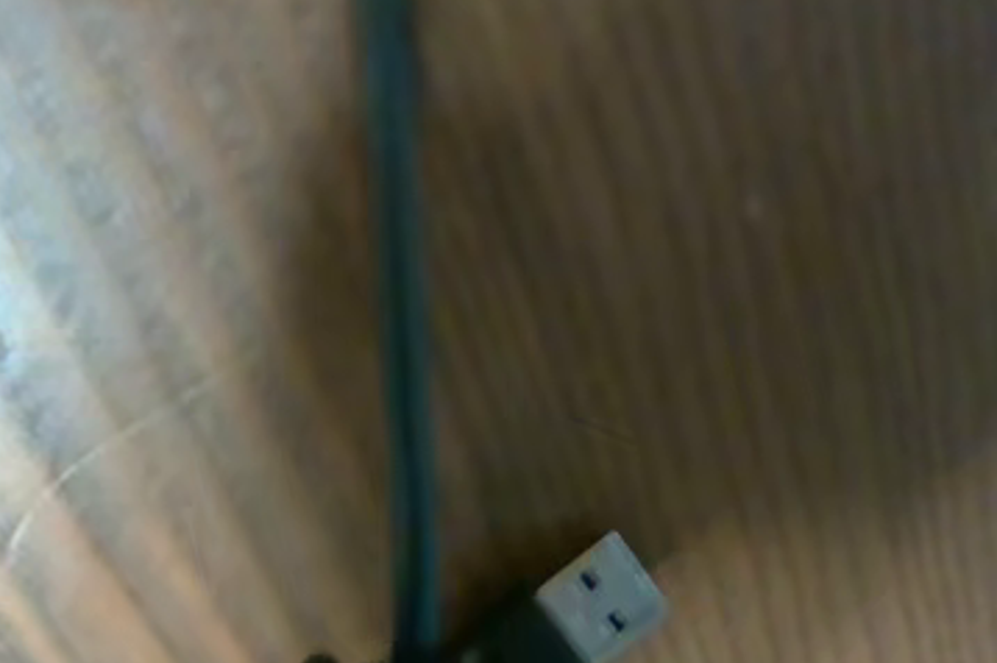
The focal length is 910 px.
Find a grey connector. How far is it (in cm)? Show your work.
Pixel: (600, 597)
Edge pixels: (562, 635), (643, 572)
Apparent size = sqrt((643 - 562)^2 + (635 - 572)^2) = 103 px
Actual size ≈ 1.3 cm
Depth = focal length * actual size / apparent size = 910 * 1.3 / 103 = 11.5 cm
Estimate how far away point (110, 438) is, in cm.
9.8
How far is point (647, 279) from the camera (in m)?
0.10
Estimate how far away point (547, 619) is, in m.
0.11
